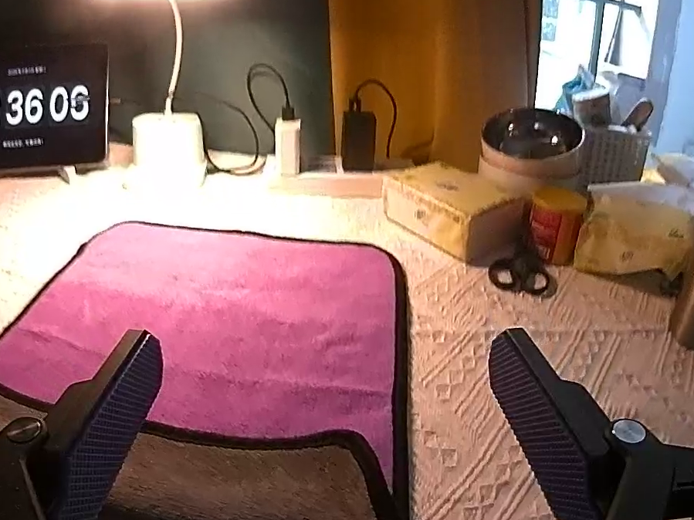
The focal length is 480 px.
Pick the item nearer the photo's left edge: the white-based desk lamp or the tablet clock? the tablet clock
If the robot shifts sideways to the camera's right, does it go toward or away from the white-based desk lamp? away from
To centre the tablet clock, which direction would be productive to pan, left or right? left
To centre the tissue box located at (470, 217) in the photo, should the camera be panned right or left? right
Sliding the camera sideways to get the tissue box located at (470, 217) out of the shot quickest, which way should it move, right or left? left
